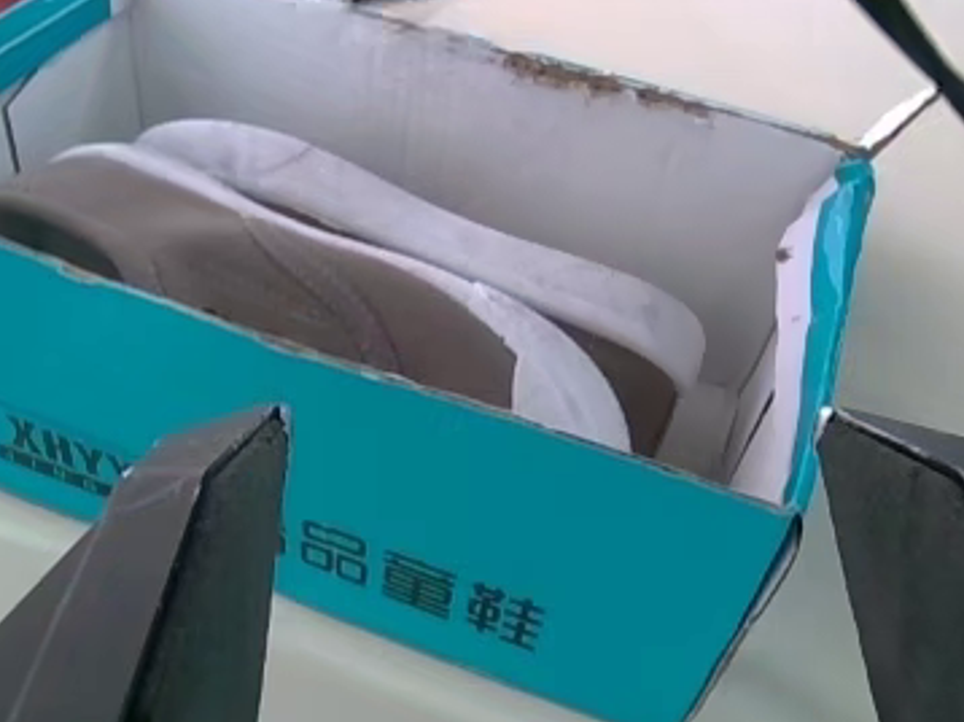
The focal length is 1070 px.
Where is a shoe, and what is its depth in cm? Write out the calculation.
Location: (125, 214)
Opposite edges: (21, 175), (606, 385)
Apparent size = √((606 − 21)² + (385 − 175)²) = 622 px
Real size ≈ 13.9 cm
Depth = focal length × real size ÷ apparent size = 1070 × 13.9 ÷ 622 = 23.9 cm
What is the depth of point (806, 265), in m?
0.246
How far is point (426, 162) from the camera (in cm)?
29.7
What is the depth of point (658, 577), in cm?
20.1
